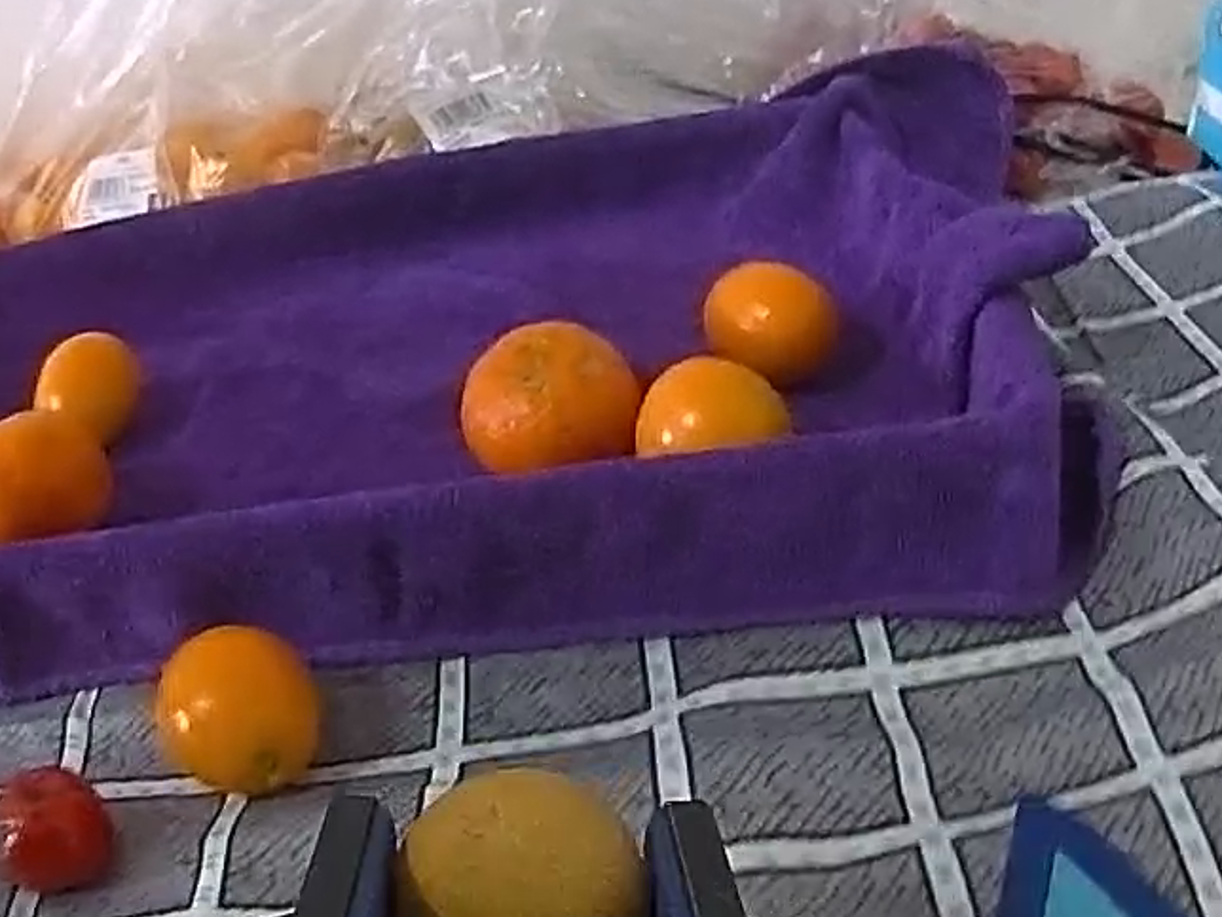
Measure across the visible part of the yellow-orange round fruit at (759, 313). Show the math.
Actual size ≈ 3.4 cm
Edge pixels: (711, 289), (834, 350)
Size in the image = √((834 − 711)² + (350 − 289)²) = 137 px
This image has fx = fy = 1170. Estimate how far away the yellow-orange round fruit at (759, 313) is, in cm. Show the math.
Distance from the camera = focal length × actual size ÷ size in the image = 1170 × 3.4 ÷ 137 = 29.0 cm
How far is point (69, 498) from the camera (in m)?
0.28
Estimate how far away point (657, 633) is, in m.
0.23
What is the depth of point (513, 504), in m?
0.23
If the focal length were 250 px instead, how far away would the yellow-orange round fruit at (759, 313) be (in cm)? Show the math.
Distance from the camera = focal length × actual size ÷ size in the image = 250 × 3.4 ÷ 137 = 6.2 cm
